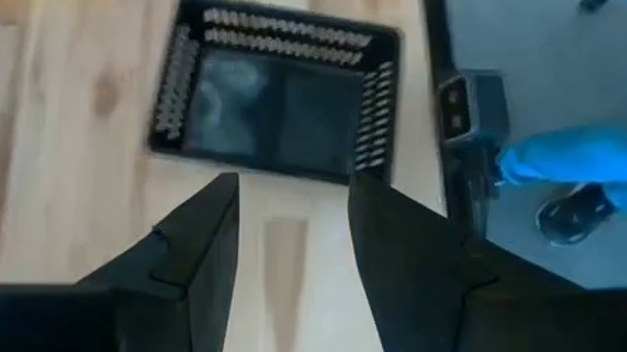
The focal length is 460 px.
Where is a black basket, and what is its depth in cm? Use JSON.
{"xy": [278, 92], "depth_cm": 35.0}
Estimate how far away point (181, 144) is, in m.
0.330
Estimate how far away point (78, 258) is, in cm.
31.4
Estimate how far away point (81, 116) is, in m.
0.339
